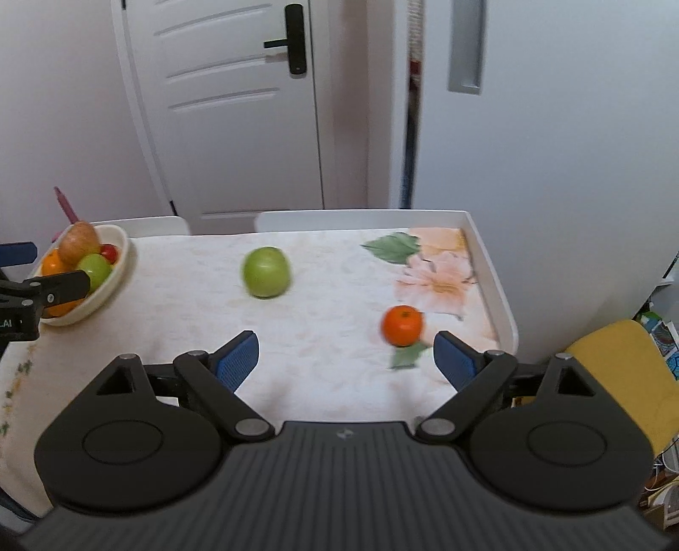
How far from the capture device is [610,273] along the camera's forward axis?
556 millimetres

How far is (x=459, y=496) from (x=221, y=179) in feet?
4.737

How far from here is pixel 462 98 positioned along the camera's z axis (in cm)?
34.8

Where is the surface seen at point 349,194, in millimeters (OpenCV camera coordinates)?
(29, -288, 1356)

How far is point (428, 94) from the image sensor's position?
1.144ft

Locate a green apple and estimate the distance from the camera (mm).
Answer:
[267,271], 309 mm

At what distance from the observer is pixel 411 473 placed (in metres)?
0.044

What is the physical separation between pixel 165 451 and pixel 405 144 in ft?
1.381

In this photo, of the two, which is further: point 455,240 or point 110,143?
point 110,143

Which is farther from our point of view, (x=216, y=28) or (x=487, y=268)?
(x=216, y=28)

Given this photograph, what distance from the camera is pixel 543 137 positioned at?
370 mm

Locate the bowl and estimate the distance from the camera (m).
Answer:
[121, 271], 0.344 m

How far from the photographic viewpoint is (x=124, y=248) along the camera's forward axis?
0.355 metres

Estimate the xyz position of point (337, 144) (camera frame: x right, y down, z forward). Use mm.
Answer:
(-22, -457, 1193)

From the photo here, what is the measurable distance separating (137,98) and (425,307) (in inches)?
54.88

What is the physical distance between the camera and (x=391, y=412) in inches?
9.24

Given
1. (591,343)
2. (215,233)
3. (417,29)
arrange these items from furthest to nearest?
(215,233) > (591,343) > (417,29)

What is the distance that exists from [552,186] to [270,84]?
1009mm

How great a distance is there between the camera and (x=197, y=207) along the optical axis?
1408 mm

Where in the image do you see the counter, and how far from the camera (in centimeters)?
[330, 339], 29.2 centimeters

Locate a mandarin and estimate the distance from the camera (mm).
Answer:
(402,325), 271 mm
